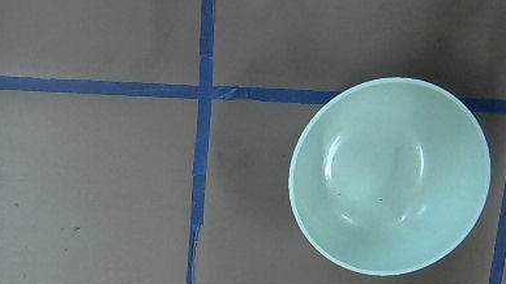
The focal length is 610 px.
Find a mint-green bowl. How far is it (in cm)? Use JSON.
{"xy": [390, 162], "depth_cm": 45.8}
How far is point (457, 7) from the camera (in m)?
0.44
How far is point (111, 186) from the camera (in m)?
0.47
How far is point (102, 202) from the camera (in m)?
0.47
